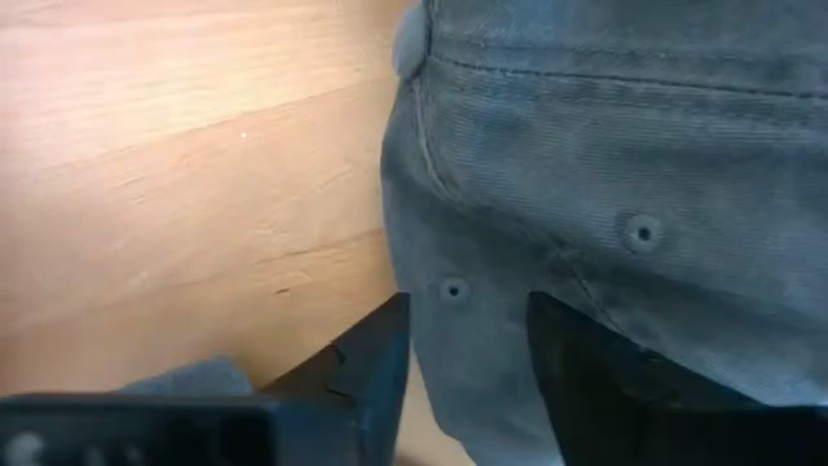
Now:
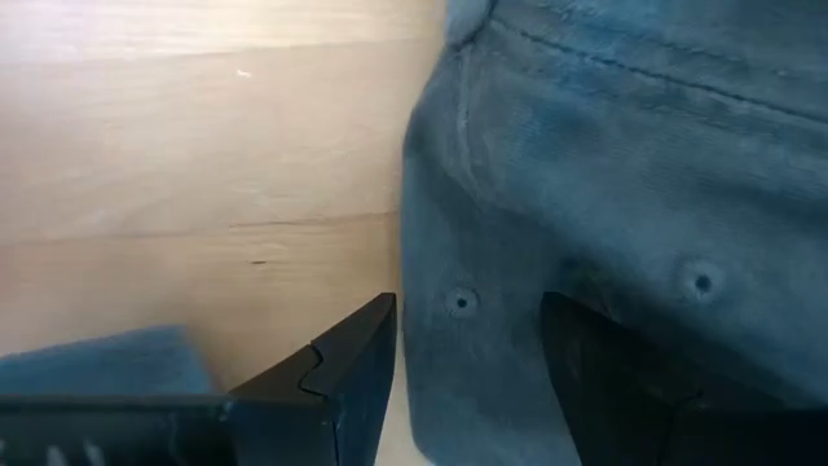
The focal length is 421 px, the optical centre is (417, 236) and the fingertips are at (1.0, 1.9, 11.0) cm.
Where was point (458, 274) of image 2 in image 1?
[445, 266]
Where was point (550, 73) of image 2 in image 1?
[482, 88]
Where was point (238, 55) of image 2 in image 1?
[237, 120]
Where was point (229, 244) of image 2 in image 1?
[256, 279]
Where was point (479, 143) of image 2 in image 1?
[439, 155]
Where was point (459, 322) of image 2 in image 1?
[456, 309]
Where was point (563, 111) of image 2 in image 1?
[499, 117]
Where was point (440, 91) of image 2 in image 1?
[401, 118]
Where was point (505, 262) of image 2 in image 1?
[486, 245]
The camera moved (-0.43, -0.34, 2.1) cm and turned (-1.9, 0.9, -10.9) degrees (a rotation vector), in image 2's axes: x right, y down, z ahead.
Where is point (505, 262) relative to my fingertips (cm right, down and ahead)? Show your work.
Same point in image 1: (486, 245)
Lens distortion: small
Corrected for the turn = (486, 245) rotated by (1.9, -0.9, 10.9) degrees = (478, 243)
Shift in x = 478 − 505 = -27 px
Pixels from centre = 478 − 417 = 61 px
Depth = (focal length × move right − pixels from centre × move ahead) / shift = (421 × (-0.43) − 61 × 2.1) / (-27) = (-181.03 − 128.1) / (-27) = -309.13 / (-27) = 11.4 cm
Right of the camera = (x − centre x) × depth / focal length = (505 − 417) × 11.4 / 421 = 2.4 cm
Down from the camera = (y − centre y) × depth / focal length = (262 − 236) × 11.4 / 421 = 0.7 cm
From the fingertips = (right, down, depth) − fingertips = (2.4, 0.7, 11.4) − (1.0, 1.9, 11.0) = (1.4, -1.2, 0.4) cm
Would the fingertips close on that exact spot? maybe
